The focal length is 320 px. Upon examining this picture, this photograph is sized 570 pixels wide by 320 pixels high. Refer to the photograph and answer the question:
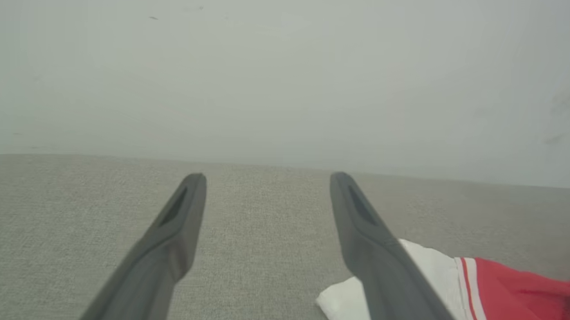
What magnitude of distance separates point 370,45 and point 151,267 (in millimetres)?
573

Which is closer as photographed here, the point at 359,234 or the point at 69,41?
the point at 359,234

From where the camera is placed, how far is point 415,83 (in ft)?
1.987

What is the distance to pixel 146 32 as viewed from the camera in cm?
51.4

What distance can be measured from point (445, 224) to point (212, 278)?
0.269 m

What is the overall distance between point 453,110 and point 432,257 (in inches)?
17.68

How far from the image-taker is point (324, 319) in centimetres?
23.8

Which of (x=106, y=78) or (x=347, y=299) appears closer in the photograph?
(x=347, y=299)

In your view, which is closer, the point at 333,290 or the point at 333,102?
the point at 333,290

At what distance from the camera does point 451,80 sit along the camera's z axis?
24.01 inches

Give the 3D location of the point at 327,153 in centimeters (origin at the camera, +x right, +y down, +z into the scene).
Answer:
(8.7, -1.3, 66.3)

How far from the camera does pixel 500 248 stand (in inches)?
13.27

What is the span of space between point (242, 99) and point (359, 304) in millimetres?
429

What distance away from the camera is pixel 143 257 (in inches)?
2.73

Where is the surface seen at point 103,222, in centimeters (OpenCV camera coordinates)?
(-17.7, 6.0, 30.0)

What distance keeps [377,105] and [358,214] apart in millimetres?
572

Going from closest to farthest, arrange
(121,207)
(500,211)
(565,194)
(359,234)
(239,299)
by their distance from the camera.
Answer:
(359,234) → (239,299) → (121,207) → (500,211) → (565,194)

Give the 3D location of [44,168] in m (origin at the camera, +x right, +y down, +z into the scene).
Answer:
(-0.302, 0.011, 0.381)

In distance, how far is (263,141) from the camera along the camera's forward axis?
0.634 metres

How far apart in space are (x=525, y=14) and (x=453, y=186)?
36.9 centimetres

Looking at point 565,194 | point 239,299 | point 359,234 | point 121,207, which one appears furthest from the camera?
point 565,194

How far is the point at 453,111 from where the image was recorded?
64.5 centimetres

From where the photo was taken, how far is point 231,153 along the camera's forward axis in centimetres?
64.0
